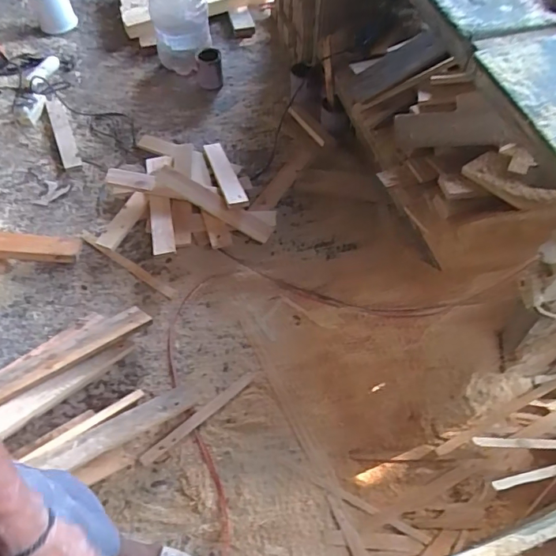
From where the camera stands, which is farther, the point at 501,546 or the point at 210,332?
the point at 210,332

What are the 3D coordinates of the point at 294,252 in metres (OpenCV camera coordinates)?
(0.057, -0.086, 1.607)

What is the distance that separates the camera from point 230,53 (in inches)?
87.34

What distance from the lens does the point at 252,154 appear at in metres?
1.897

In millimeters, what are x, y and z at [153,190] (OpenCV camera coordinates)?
(-419, -294, 1610)

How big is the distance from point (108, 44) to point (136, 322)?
5.255 feet

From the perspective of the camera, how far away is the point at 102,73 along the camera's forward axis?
6.931 ft

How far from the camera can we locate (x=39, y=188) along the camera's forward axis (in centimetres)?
175.2

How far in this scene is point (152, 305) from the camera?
150.4 centimetres

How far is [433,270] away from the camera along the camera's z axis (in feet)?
4.371

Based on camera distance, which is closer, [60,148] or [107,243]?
[107,243]

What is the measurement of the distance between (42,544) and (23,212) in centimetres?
152.7

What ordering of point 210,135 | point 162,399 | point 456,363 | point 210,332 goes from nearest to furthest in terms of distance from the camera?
point 456,363
point 162,399
point 210,332
point 210,135

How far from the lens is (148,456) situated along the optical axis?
1230 mm

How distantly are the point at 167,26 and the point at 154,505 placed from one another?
1890 mm

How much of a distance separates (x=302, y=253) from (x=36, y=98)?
4.407 feet

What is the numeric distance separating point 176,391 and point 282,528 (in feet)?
1.434

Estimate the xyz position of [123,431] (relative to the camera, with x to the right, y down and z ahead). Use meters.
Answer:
(-0.378, 0.376, 1.168)

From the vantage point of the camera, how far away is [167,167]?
164.5 centimetres

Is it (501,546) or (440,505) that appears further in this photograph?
(440,505)

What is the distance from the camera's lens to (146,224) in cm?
162.1

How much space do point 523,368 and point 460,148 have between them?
63.9cm

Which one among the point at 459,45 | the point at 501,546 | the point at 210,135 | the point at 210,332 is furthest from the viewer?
the point at 210,135
